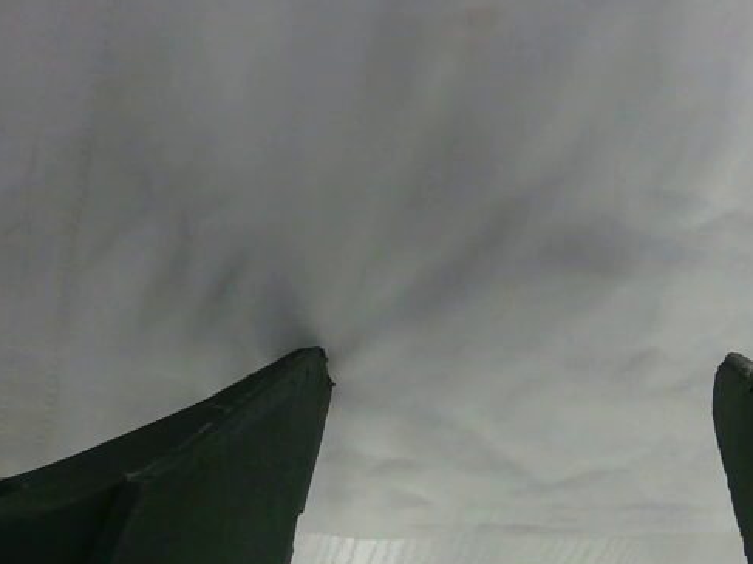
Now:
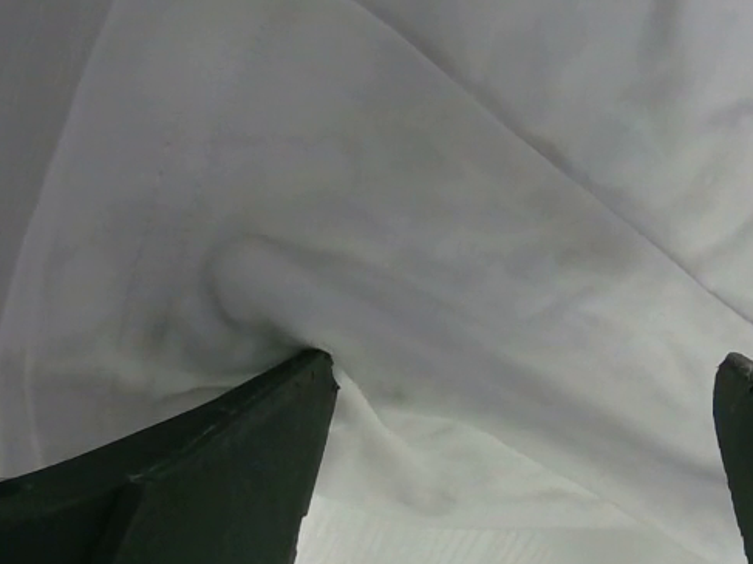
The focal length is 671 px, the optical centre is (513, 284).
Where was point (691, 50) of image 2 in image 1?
out of view
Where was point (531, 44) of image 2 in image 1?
out of view
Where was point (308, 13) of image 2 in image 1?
out of view
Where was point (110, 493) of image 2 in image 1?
on the gripper
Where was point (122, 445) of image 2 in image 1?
on the gripper
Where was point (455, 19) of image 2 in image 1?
out of view
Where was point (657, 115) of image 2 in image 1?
out of view
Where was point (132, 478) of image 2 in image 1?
on the gripper
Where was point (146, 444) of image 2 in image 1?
on the gripper
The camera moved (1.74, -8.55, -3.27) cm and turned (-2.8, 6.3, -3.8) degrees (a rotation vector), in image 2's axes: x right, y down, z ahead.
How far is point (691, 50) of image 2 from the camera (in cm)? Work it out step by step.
Match in image 1: out of view, so can't triangulate
Estimated depth ≈ 15.2 cm
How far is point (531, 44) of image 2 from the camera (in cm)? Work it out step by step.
Match in image 1: out of view, so can't triangulate
Estimated depth ≈ 13.6 cm
